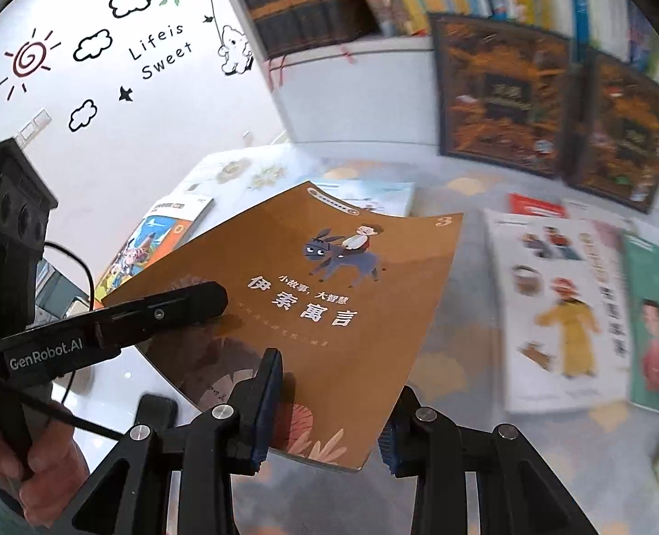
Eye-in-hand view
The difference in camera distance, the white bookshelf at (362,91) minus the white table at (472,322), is 6 inches.
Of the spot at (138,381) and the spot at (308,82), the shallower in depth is the spot at (138,381).
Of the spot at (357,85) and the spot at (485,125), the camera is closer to the spot at (485,125).
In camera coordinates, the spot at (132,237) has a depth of 18 inches.
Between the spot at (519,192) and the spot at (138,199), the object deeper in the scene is the spot at (138,199).
